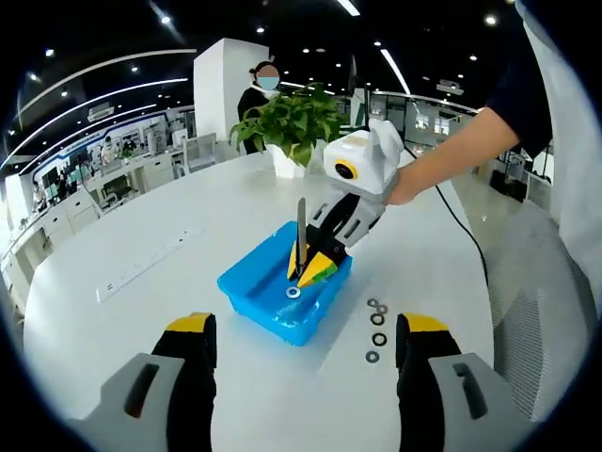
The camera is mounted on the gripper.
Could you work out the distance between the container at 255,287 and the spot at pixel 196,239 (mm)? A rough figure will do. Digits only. 205
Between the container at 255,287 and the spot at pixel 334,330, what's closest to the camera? spot at pixel 334,330
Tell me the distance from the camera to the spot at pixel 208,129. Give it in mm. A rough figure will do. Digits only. 2852
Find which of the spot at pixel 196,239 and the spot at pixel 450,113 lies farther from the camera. spot at pixel 450,113
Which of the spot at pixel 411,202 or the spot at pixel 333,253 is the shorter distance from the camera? spot at pixel 333,253
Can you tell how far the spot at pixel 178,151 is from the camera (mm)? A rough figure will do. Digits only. 2050
